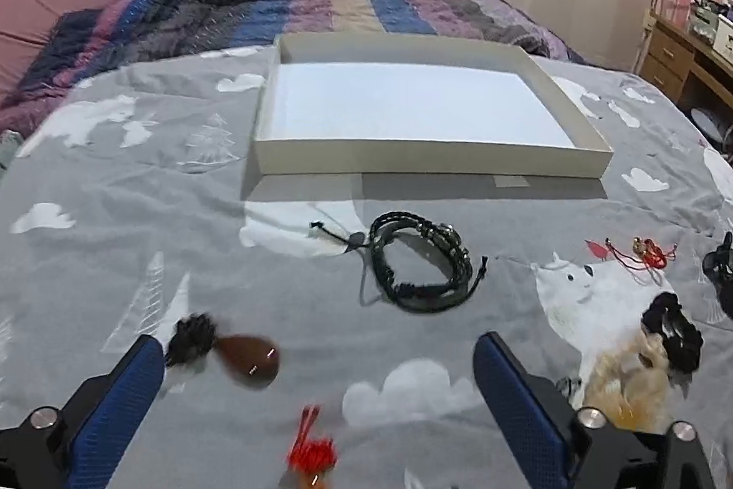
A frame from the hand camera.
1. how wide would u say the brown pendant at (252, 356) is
About 0.023 meters
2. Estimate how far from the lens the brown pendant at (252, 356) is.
About 0.205 meters
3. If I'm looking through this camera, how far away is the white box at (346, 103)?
About 0.386 meters
